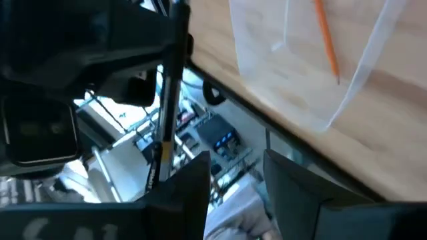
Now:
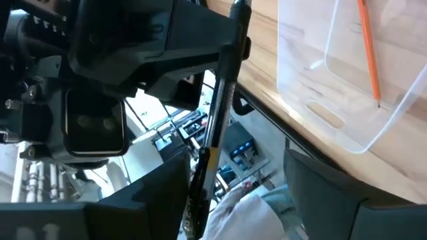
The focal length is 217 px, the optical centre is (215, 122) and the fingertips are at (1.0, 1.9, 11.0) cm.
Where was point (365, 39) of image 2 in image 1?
[319, 15]
